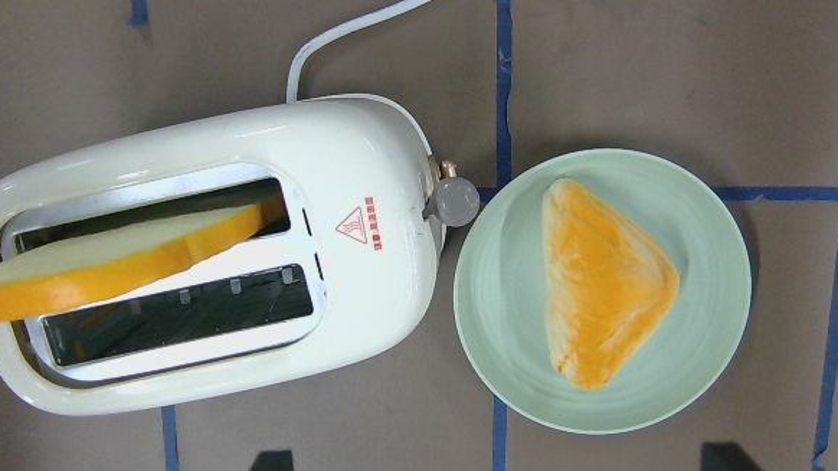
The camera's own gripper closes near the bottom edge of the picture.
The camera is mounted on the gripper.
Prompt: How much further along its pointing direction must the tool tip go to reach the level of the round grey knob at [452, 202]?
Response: That'd be 0.16m.

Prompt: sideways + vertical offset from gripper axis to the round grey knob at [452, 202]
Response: The gripper should go 0.01m to the left and 0.05m up.

